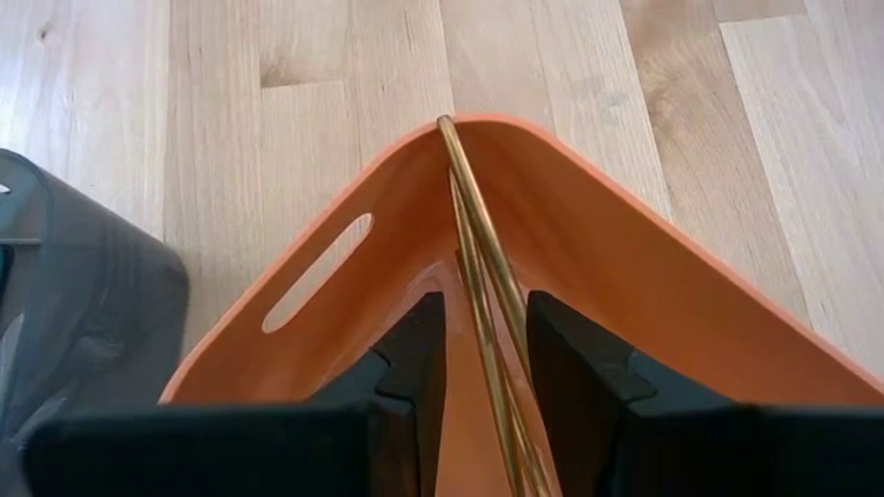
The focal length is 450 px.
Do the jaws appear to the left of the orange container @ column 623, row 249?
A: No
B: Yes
B: Yes
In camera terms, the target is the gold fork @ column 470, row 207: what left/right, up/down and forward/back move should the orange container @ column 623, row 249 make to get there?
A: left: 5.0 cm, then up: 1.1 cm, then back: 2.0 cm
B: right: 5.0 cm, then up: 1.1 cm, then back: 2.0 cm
A: left: 5.0 cm, then up: 1.1 cm, then back: 2.0 cm
